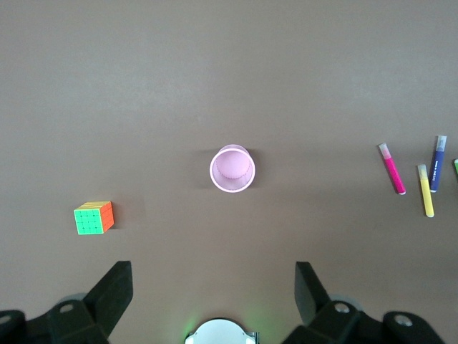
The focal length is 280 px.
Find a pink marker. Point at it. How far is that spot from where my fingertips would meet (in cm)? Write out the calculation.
Where the fingertips would meet: at (213, 280), depth ≈ 16.4 cm
Pink marker: at (396, 179), depth ≈ 63.9 cm
Forward = object depth - fingertip depth = 63.9 - 16.4 = 47.5 cm
Right of the fingertips ≈ 39.5 cm
Down from the fingertips ≈ -5.2 cm
Total distance = sqrt(forward^2 + right^2 + down^2) = sqrt(47.5^2 + 39.5^2 + (-5.2)^2) = 62.0 cm
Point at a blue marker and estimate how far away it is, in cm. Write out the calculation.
Position in the image: (434, 172)
Opposite edges: (432, 191), (441, 135)
Size in pixels = sqrt((441 - 432)^2 + (191 - 135)^2) = 57 px
True size ≈ 12.9 cm
Distance = focal length * true size / size in pixels = 280 * 12.9 / 57 = 63.4 cm
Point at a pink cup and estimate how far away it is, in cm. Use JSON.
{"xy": [232, 170], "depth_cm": 64.4}
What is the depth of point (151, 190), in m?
0.667
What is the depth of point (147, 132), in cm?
63.7
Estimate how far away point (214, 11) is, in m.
0.579
